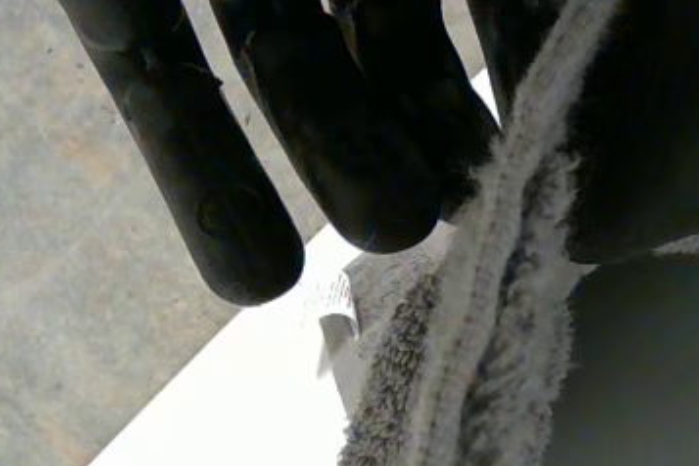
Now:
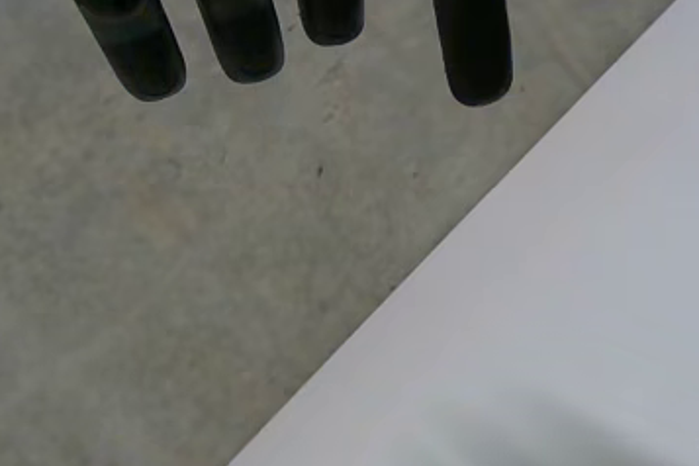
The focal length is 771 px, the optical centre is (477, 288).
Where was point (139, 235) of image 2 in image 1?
[79, 176]
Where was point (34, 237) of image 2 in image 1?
out of view
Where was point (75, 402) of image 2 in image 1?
[22, 326]
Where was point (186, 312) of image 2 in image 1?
[124, 247]
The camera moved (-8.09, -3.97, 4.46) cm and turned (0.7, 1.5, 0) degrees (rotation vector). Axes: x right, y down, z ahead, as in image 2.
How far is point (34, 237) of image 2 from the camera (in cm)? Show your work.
In image 1: out of view, so can't triangulate
Depth by eye ≈ 46.8 cm
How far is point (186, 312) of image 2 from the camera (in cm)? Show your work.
In image 1: (124, 247)
Lens distortion: small
Corrected for the turn = (124, 247) rotated by (-0.7, -1.5, 0) degrees = (99, 256)
Disparity in x = 99 - 186 = -87 px
Pixels from centre = 99 - 477 = -378 px
Depth = (focal length * move right - pixels from centre * move ahead) / disparity = (771 * (-8.09) - (-378) * 4.46) / (-87) = (-6237.39 - (-1685.88)) / (-87) = -4551.51 / (-87) = 52.3 cm
